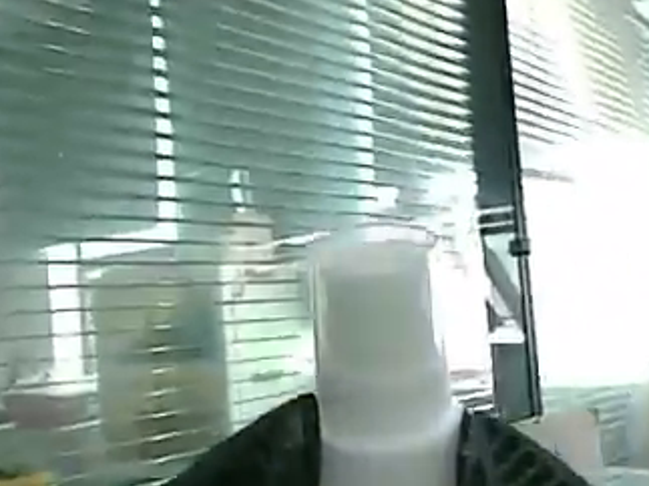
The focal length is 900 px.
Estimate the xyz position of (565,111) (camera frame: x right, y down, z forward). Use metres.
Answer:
(0.375, -0.206, 1.389)

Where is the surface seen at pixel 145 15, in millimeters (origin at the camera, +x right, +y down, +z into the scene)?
(-157, -202, 842)

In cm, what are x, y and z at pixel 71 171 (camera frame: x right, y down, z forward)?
(-20.3, -5.7, 76.8)

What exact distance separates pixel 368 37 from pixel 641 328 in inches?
29.87

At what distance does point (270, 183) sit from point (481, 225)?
1.226 ft

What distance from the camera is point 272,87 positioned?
0.948 metres

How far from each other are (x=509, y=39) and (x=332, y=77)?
389mm

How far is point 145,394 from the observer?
79.4 cm

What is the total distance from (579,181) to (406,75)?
43.0cm

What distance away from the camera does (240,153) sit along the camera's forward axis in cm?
90.7

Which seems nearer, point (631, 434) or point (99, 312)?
point (99, 312)

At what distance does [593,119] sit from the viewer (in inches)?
57.25

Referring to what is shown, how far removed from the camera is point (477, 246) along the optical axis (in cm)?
118.0

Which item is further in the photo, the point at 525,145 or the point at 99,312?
the point at 525,145

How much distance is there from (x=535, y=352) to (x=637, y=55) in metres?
0.658

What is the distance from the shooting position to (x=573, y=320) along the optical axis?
53.11 inches

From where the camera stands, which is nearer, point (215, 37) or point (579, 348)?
point (215, 37)

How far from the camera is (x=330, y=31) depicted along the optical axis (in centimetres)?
102.5

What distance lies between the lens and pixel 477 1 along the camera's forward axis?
1239 millimetres

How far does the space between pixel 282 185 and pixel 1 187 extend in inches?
11.70

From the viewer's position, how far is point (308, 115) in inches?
38.73
